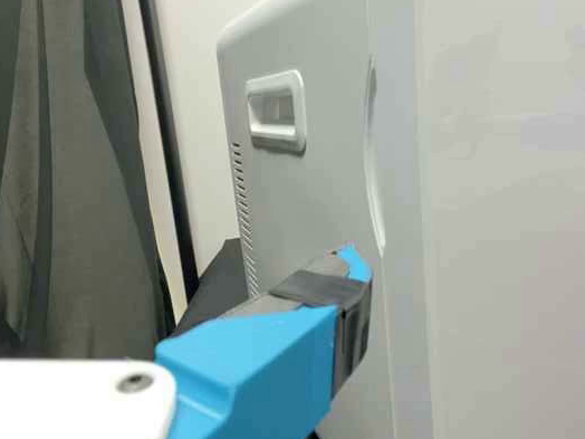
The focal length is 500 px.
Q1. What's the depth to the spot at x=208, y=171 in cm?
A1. about 111.1 centimetres

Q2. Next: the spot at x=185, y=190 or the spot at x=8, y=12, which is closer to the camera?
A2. the spot at x=8, y=12

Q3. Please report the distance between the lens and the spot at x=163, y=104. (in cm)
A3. about 106.7 centimetres

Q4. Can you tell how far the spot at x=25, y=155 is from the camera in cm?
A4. about 89.3 centimetres

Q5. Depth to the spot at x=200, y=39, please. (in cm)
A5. about 104.4 centimetres

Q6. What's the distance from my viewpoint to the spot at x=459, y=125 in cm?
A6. about 21.3 centimetres

